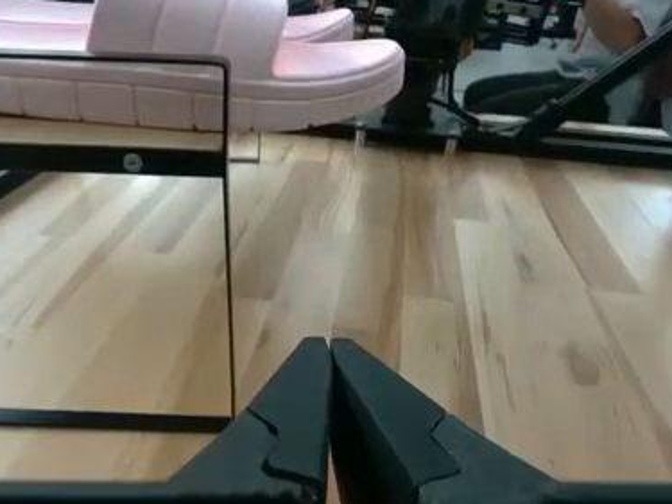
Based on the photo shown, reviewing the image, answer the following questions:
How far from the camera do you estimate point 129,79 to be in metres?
0.220

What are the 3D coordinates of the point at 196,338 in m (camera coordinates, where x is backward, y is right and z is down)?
(-0.357, -0.088, 0.054)

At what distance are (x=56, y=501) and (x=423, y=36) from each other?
2.291 feet

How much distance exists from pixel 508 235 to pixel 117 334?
1.104 feet

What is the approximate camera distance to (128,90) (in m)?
0.223

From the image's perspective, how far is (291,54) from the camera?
0.829ft

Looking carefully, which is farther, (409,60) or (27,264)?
(409,60)

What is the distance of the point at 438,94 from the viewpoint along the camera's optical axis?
28.93 inches

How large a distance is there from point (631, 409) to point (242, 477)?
0.337 m

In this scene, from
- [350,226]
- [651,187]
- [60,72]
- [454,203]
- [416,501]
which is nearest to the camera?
[416,501]

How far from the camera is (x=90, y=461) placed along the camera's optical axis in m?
0.269

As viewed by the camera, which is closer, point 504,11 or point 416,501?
point 416,501

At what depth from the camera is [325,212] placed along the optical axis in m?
0.537

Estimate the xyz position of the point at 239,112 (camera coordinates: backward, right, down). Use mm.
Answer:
(-228, -38, -55)

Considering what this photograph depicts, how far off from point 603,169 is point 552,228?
21.1cm

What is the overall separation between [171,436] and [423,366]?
154 millimetres

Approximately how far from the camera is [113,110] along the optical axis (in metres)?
0.229

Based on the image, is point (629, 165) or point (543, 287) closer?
point (543, 287)

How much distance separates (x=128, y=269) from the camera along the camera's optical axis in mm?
420

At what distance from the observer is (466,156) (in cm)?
70.2

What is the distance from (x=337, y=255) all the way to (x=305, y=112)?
0.235 metres

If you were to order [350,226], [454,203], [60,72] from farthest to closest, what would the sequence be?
[454,203]
[350,226]
[60,72]

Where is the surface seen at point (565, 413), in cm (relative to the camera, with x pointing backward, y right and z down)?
(-33.1, 12.7, 9.0)
